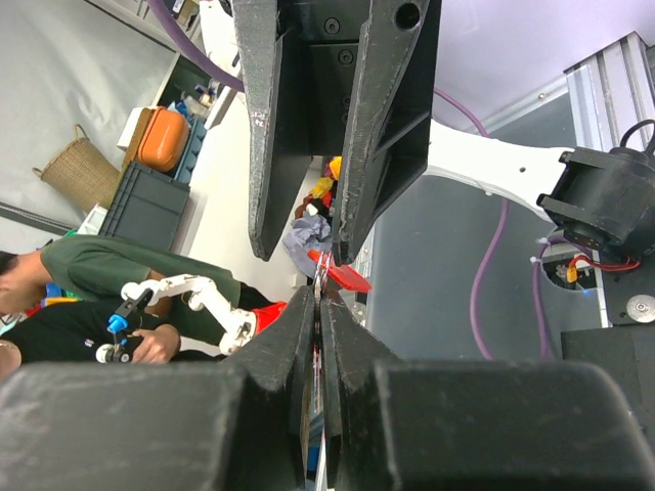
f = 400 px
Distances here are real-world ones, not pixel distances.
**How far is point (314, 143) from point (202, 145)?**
About 2.44m.

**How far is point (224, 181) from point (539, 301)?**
About 2.18m.

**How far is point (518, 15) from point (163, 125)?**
About 2.08m.

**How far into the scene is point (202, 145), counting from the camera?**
About 2.44m.

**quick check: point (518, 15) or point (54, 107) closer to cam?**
Point (518, 15).

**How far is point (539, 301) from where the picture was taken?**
About 0.51m.

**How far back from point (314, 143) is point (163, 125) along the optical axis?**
About 2.04m.

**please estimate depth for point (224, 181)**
About 2.45m.

